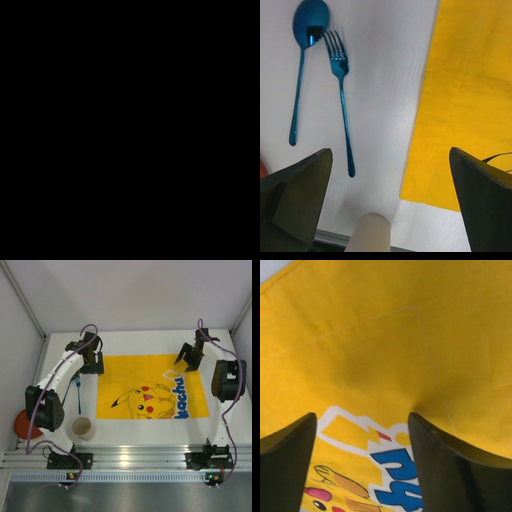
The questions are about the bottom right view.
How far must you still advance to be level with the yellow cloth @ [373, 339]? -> Estimated 2.4 centimeters.
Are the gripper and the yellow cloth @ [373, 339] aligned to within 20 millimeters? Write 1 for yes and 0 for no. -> 0
